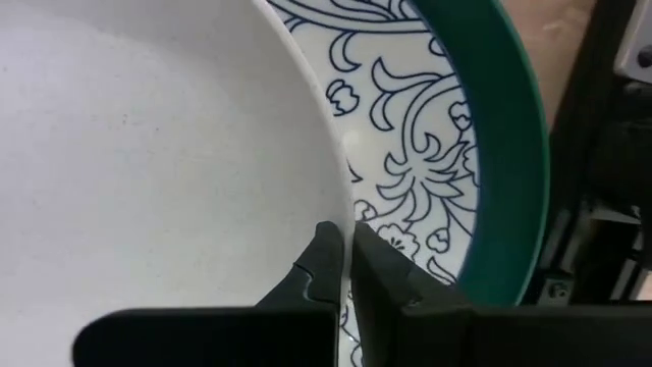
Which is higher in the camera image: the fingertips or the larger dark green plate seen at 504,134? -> the larger dark green plate seen at 504,134
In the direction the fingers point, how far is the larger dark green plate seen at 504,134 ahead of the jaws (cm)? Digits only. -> 4.4
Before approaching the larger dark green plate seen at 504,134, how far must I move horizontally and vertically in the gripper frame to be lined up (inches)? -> right 2.6; up 1.0
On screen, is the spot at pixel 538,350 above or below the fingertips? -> below
